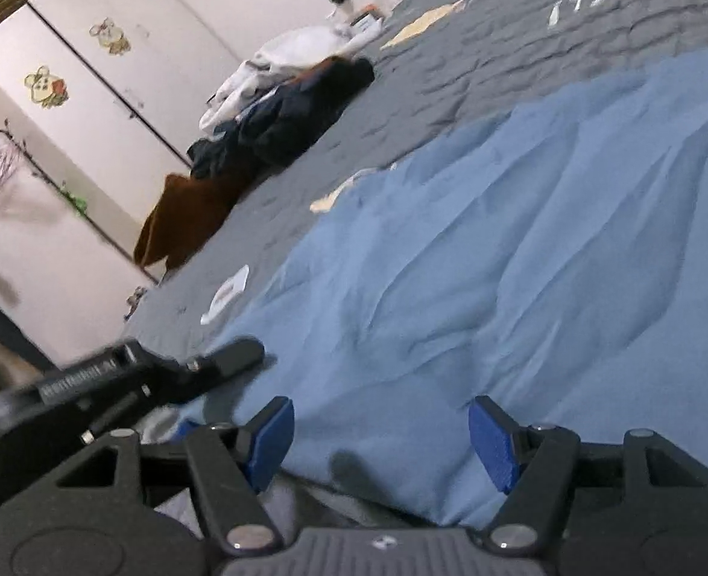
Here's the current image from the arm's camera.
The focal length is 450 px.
> Can you tell me which is farther away, the spot at 228,98 or the spot at 79,155? Return JSON.
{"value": "spot at 79,155"}
> Pick the farther one: the spot at 306,41 or the spot at 554,169. Return JSON.
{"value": "spot at 306,41"}
> Find the distance between the spot at 554,169 and the spot at 306,41. (Unit: centimeters) Return JSON.
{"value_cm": 119.9}
> If you measured from the camera, would the spot at 321,128 or the spot at 706,127 be closer? Return JSON.
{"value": "spot at 706,127"}
> If you measured straight from the spot at 79,155 to the spot at 321,128 with a ruler, what would you get? (Unit: centimeters) Return JSON.
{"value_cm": 163.9}
> Please report the distance between the lens and the spot at 82,300. (Unit: centimeters) Return JSON.
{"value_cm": 205.3}
